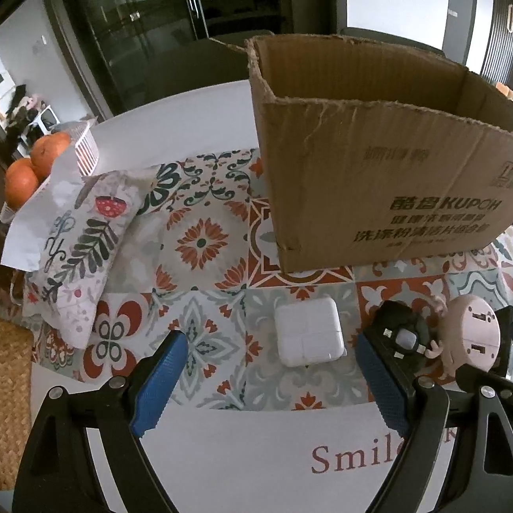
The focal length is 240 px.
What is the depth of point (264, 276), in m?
0.208
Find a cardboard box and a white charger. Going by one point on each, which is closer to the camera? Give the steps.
Cardboard box: at (386, 155), depth ≈ 8.9 cm
White charger: at (309, 337), depth ≈ 15.3 cm
Depths: 8.9 < 15.3
Answer: cardboard box
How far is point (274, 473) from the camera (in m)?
0.135
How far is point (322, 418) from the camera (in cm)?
15.3
